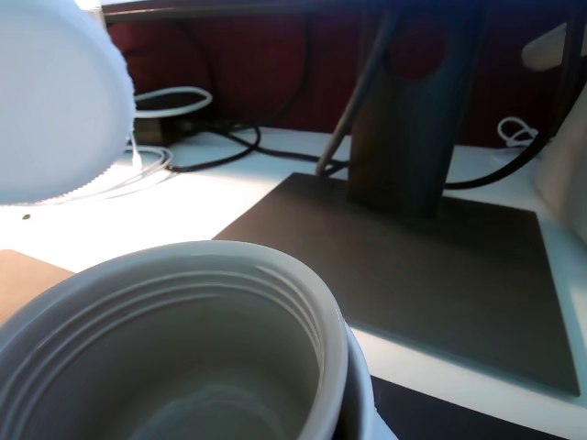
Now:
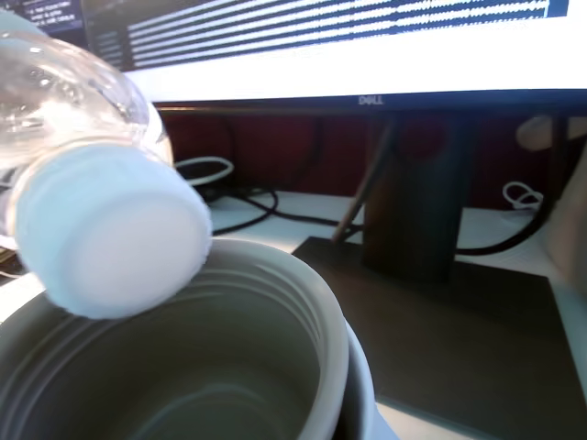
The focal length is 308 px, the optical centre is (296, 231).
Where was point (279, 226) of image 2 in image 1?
[261, 163]
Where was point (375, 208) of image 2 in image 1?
[363, 136]
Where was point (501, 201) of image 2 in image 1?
[494, 138]
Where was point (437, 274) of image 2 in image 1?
[424, 208]
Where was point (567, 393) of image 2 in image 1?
[548, 322]
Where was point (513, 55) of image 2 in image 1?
out of view
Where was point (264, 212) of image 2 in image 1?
[246, 148]
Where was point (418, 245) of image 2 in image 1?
[407, 177]
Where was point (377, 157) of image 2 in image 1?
[368, 68]
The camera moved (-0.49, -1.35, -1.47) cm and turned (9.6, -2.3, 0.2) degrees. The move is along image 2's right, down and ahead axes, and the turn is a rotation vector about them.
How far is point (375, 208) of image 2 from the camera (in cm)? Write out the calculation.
Same point in image 1: (363, 136)
Lens distortion: small
With the camera's turn undone = (363, 136) rotated by (-9.6, 2.3, -0.2) degrees = (373, 189)
Shift in y = 189 - 208 = -19 px
Pixels from centre = 189 - 231 = -42 px
Depth = (focal length · move down - pixels from centre · move ahead) / shift = (308 · (-1.35) - (-42) · (-1.47)) / (-19) = (-415.8 - 61.74) / (-19) = -477.54 / (-19) = 25.1 cm
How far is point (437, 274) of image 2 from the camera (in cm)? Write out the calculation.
Same point in image 1: (424, 208)
Lens distortion: small
With the camera's turn undone = (424, 208) rotated by (-9.6, 2.3, -0.2) degrees = (439, 259)
Shift in y = 259 - 274 = -15 px
Pixels from centre = 259 - 231 = 28 px
Depth = (focal length · move down - pixels from centre · move ahead) / shift = (308 · (-1.35) - 28 · (-1.47)) / (-15) = (-415.8 - (-41.16)) / (-15) = -374.64 / (-15) = 25.0 cm
